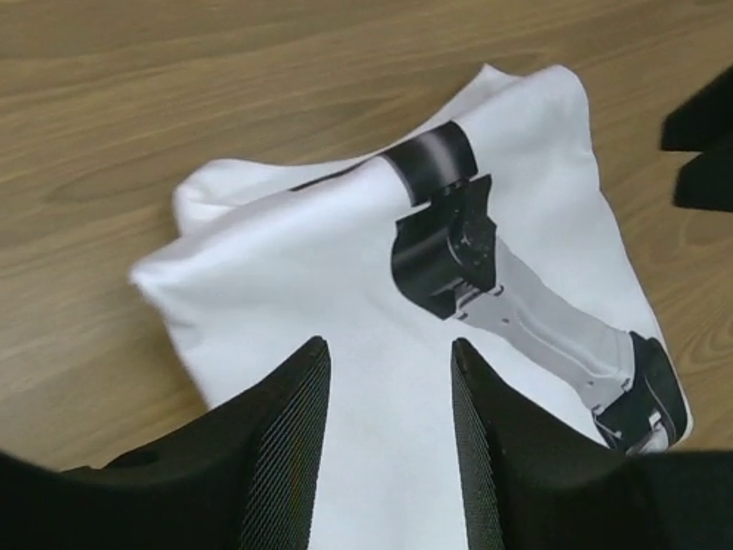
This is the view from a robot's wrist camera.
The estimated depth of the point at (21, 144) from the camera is 24.1 cm.
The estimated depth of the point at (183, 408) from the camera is 25.0 cm.
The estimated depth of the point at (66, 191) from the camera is 24.4 cm.
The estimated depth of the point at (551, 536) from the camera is 4.9 cm.
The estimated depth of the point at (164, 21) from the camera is 26.3 cm.
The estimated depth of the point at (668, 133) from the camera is 20.7 cm.
